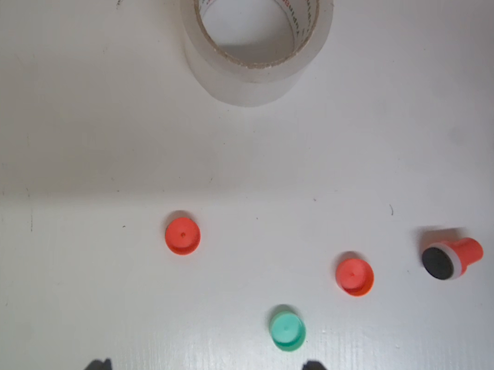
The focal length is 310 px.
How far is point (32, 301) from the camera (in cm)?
23.2
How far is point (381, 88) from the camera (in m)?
0.243
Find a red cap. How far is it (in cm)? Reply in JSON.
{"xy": [182, 232], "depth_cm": 23.3}
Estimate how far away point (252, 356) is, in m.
0.235
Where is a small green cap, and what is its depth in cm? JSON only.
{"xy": [287, 326], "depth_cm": 23.4}
